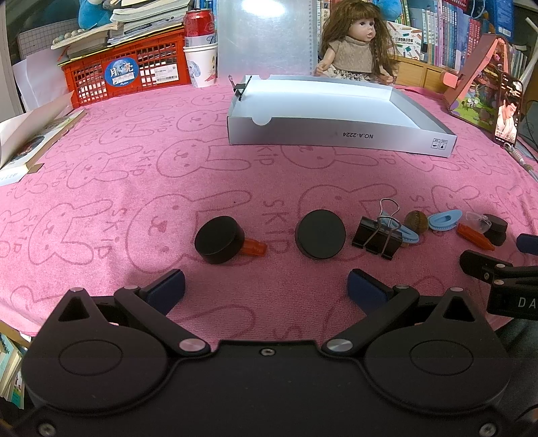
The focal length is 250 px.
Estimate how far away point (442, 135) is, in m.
0.255
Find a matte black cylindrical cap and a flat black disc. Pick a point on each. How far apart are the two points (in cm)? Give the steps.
Matte black cylindrical cap: at (219, 239), depth ≈ 16.1 cm
Flat black disc: at (320, 233), depth ≈ 16.1 cm
Gap across the image ≈ 6.6 cm
Depth gap = 16.1 - 16.1 = 0.0 cm
Distance = sqrt(gap across the image^2 + depth gap^2) = sqrt(6.6^2 + 0.0^2) = 6.6 cm
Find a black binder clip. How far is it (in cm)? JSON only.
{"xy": [376, 235], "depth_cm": 15.9}
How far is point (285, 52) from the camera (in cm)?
46.8
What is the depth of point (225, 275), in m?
0.158
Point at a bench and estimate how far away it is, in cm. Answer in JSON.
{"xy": [134, 161], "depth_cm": 26.2}
